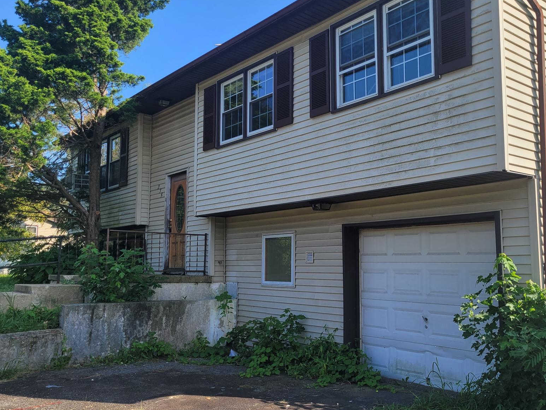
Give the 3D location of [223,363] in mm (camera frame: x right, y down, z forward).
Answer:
(-887, 2863, 9342)

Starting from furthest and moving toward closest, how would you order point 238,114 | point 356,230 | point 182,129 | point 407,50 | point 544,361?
point 182,129 → point 238,114 → point 356,230 → point 407,50 → point 544,361

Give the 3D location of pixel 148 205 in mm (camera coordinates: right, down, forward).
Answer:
(-3209, 10, 13473)

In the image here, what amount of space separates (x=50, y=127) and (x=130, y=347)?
5.29 m

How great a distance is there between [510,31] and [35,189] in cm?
1159

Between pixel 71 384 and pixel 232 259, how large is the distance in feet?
14.7

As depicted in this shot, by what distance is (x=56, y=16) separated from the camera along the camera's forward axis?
42.1 ft

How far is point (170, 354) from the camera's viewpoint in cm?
966

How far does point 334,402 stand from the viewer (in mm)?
6475

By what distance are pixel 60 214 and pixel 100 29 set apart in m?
5.43

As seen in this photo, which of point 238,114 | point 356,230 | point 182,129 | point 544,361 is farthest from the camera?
point 182,129

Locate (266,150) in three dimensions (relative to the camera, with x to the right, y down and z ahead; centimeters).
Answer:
(-10, -100, 935)

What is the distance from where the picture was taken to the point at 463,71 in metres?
6.12

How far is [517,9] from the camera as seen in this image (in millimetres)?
6140

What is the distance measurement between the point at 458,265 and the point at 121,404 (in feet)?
15.5

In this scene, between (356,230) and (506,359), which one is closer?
(506,359)

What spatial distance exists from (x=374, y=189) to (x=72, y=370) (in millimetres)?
5576

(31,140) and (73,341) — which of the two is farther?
(31,140)

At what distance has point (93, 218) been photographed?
13371mm

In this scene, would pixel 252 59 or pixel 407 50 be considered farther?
pixel 252 59

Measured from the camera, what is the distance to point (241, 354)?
31.3 ft

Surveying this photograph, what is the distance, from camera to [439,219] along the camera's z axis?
703 cm

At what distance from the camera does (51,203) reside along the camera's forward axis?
14.4m
